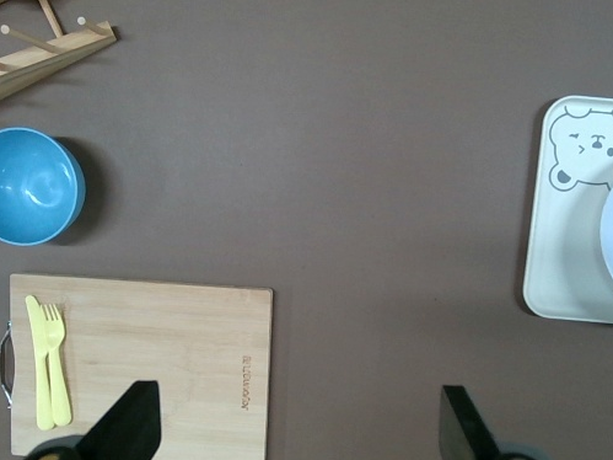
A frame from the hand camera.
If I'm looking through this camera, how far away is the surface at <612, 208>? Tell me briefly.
Somewhere near 55.2 centimeters.

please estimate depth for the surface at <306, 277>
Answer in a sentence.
It's about 59.2 centimeters away.

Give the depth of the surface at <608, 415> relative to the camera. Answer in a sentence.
The depth is 57.2 centimeters.

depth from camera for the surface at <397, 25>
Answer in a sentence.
The surface at <397, 25> sits about 56.2 centimeters away.

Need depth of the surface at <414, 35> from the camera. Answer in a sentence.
It's 56.1 centimeters away.

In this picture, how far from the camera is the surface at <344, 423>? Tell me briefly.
About 60.1 centimeters.

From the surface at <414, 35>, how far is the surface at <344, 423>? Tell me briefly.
roughly 48.7 centimeters

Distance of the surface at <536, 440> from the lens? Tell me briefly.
Close to 58.1 centimeters.

